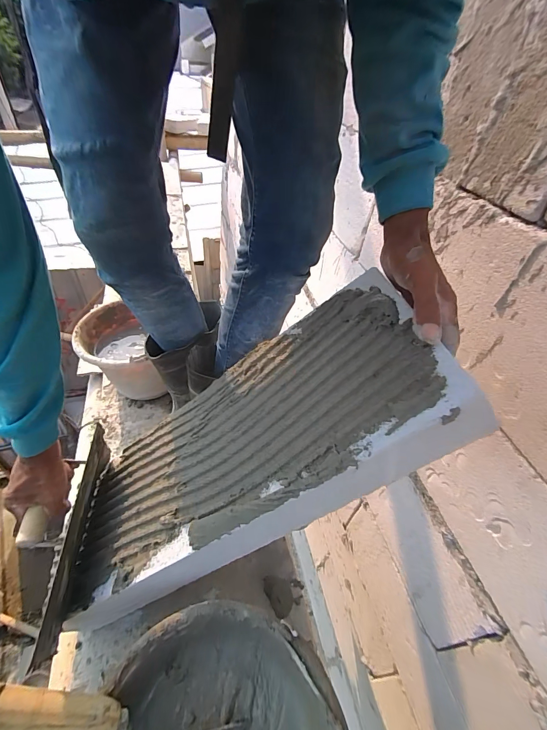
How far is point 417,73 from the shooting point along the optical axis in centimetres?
28.9

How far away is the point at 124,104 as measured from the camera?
33.9 centimetres

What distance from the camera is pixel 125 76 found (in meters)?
0.335

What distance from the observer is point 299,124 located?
354mm

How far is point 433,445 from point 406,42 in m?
0.340

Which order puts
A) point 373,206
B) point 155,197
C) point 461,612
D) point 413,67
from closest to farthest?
1. point 413,67
2. point 155,197
3. point 461,612
4. point 373,206

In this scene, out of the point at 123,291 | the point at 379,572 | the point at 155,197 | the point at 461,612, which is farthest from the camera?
the point at 379,572

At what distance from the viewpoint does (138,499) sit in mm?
436

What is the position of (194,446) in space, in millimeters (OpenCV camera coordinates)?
(-100, 103, 421)

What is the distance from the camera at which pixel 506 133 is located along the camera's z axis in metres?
0.375

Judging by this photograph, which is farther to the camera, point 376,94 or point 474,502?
point 474,502

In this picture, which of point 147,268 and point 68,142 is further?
point 147,268

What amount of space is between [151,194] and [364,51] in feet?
0.828

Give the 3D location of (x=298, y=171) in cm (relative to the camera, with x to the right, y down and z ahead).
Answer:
(2.7, -21.4, 36.9)

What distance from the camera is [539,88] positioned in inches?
13.31

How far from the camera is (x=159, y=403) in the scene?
0.776 meters

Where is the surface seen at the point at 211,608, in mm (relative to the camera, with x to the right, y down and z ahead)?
(-66, 259, 355)

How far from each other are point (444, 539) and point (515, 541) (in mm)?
138

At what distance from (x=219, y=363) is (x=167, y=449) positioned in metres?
0.157

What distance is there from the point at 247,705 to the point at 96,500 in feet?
1.042

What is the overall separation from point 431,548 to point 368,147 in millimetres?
603

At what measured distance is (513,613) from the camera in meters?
0.429

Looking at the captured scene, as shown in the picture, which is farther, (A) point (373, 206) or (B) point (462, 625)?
(A) point (373, 206)
